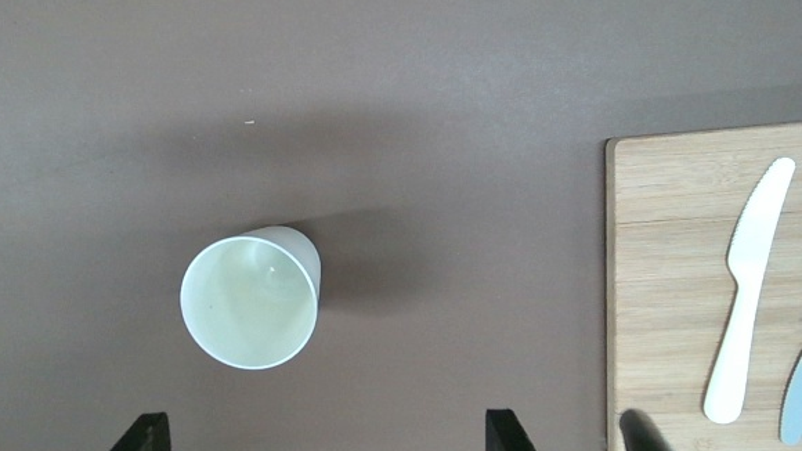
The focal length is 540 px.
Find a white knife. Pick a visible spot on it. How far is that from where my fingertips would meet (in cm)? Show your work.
Where the fingertips would meet: pixel (327, 418), depth ~ 16.4 cm
White knife: pixel (744, 289), depth ~ 33.4 cm
Forward = object depth - fingertip depth = 33.4 - 16.4 = 17.0 cm
Right of the fingertips ~ 25.1 cm
Down from the fingertips ~ -1.8 cm
Total distance = sqrt(forward**2 + right**2 + down**2) = sqrt(17.0**2 + 25.1**2 + (-1.8)**2) = 30.4 cm
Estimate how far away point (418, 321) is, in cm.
37.0
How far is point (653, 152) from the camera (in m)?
0.326
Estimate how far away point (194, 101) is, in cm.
35.3
